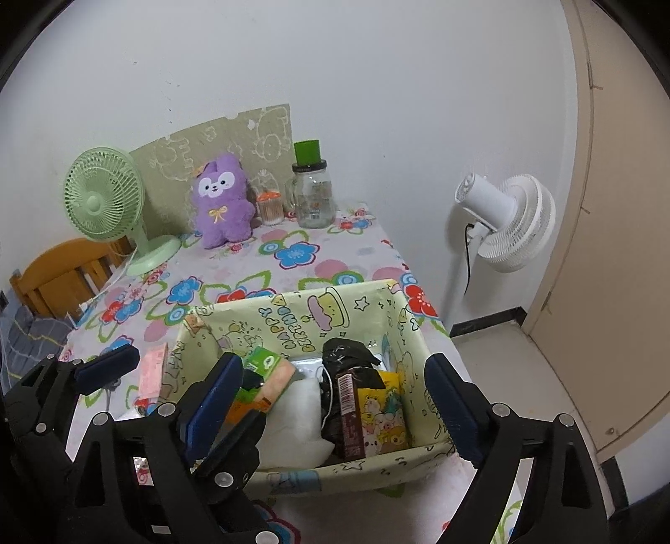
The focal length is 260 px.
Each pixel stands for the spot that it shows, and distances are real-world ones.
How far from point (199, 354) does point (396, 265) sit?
0.324 m

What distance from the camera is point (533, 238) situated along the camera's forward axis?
45.9 centimetres

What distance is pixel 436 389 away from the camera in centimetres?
9.8

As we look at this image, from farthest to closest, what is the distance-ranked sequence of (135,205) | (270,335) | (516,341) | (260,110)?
(516,341) > (260,110) > (135,205) > (270,335)

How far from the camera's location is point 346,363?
21.7 centimetres

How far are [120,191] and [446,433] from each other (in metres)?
0.606

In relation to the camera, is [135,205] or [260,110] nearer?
[135,205]

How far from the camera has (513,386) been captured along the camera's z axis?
904 mm

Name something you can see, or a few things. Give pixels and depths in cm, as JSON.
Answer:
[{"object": "purple plush", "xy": [222, 201], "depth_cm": 50.7}, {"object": "white fan", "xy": [507, 222], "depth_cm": 53.9}, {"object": "cartoon-print tissue pack", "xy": [382, 416], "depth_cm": 17.3}, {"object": "green tissue pack", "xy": [262, 377], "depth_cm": 19.7}, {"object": "yellow cartoon-print fabric box", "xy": [293, 310], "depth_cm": 22.9}, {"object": "black bag", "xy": [348, 356], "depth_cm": 22.1}]

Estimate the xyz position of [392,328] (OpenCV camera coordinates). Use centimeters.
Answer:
(5.2, 3.7, 22.1)

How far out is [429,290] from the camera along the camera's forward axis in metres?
0.920

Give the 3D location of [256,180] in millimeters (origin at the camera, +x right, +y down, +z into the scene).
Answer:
(-196, -273, 606)

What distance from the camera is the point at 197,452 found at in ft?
0.212

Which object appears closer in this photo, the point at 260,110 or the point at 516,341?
the point at 260,110

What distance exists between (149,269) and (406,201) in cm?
70.7

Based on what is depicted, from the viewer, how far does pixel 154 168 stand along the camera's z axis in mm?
519

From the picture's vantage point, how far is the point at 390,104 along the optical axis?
0.524 meters

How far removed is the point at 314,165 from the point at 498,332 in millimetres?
1236
